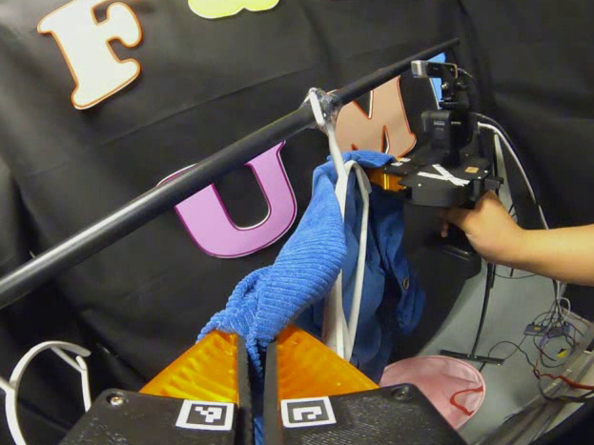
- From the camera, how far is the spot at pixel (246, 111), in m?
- 0.605 m
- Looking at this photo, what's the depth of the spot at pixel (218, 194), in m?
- 0.654 m
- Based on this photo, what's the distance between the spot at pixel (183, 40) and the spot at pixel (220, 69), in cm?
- 11.2 cm
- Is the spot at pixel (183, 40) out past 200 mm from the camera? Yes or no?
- Yes
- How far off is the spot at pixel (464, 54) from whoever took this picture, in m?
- 0.889 m
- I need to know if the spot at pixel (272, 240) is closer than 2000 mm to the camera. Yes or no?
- Yes
